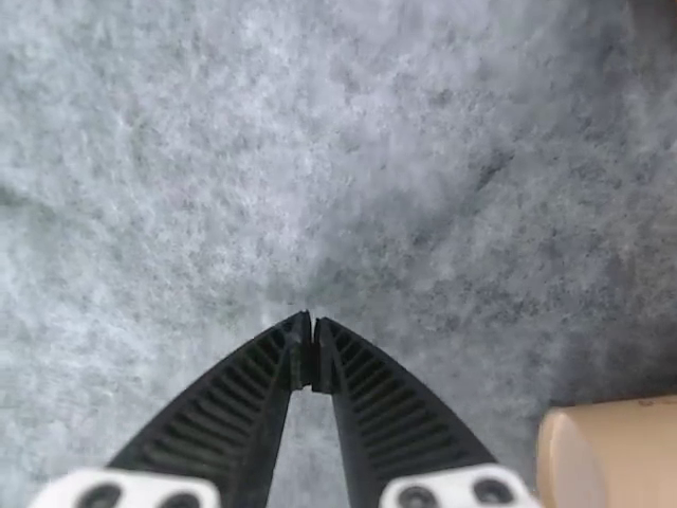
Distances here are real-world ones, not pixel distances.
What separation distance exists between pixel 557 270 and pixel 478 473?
75 millimetres

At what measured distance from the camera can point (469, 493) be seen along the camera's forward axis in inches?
2.89

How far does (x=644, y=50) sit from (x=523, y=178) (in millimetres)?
43

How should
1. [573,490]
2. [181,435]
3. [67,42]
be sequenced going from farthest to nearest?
[573,490] > [67,42] > [181,435]

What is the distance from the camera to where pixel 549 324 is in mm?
139

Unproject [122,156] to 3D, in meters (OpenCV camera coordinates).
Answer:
(-0.058, -0.025, 0.123)

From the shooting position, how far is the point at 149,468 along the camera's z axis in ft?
0.256

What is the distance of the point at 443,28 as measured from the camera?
119 mm

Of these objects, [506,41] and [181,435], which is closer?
[181,435]

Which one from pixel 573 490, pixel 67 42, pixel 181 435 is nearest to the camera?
pixel 181 435

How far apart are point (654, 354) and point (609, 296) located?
24mm

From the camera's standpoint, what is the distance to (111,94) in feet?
0.391

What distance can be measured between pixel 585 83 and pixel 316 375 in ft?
0.333

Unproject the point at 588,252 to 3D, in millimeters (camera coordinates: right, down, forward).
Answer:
(67, -1, 134)

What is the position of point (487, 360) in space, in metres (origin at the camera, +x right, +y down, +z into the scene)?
(0.041, 0.031, 0.141)

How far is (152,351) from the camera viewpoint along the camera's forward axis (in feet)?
0.443

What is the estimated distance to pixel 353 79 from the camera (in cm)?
12.1

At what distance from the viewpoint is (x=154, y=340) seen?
5.29 inches

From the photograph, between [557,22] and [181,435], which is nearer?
[181,435]

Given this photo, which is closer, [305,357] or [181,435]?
[181,435]

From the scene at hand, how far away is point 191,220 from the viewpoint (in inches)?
5.03

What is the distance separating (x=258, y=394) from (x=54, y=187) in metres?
0.078
